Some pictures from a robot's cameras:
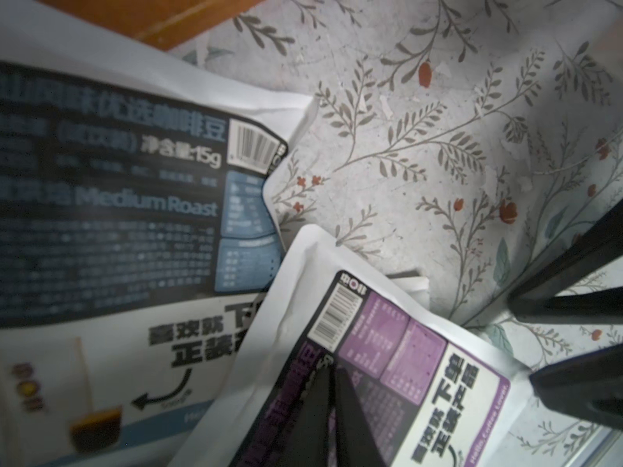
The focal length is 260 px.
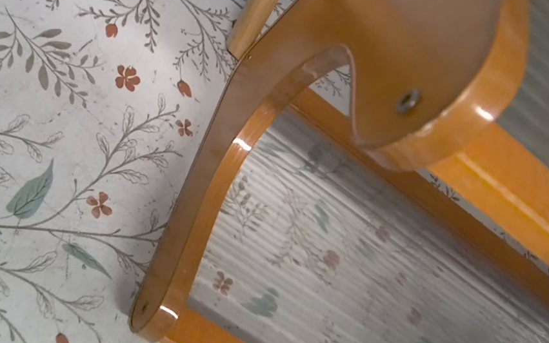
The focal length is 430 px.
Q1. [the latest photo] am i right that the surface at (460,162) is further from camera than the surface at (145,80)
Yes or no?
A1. No.

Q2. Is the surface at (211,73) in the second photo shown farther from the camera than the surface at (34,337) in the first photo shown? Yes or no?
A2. Yes.

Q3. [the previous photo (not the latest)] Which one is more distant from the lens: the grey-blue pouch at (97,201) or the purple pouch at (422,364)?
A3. purple pouch

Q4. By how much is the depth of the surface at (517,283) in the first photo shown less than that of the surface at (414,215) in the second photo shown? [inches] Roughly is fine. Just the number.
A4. 9

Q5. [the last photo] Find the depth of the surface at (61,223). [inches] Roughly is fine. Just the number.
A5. 8

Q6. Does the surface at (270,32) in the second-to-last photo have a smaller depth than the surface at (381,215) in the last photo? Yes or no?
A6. Yes.

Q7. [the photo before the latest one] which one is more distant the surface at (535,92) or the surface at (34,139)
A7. surface at (535,92)

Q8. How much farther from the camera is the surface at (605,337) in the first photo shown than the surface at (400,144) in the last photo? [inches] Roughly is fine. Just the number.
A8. 2

